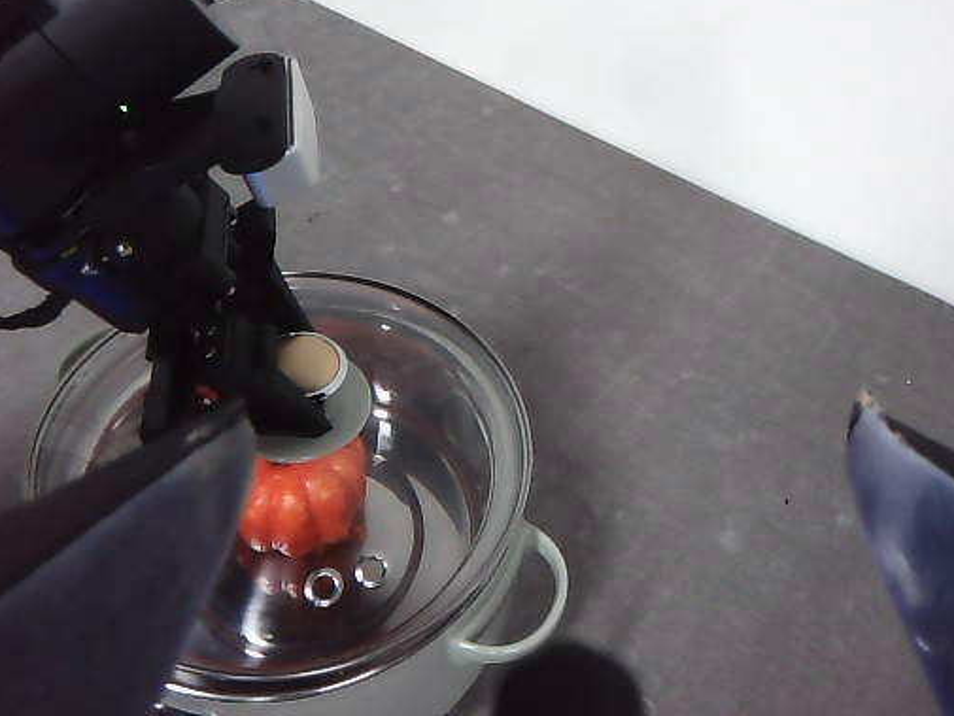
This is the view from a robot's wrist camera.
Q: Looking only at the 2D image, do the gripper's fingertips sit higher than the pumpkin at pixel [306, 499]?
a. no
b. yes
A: b
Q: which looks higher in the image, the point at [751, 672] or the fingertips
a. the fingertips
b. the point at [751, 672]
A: a
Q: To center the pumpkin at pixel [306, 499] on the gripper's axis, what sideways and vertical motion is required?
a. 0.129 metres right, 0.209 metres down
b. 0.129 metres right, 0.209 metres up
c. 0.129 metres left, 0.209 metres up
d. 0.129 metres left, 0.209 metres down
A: d
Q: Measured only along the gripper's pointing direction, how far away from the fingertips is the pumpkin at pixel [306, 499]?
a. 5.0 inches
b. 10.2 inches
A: b
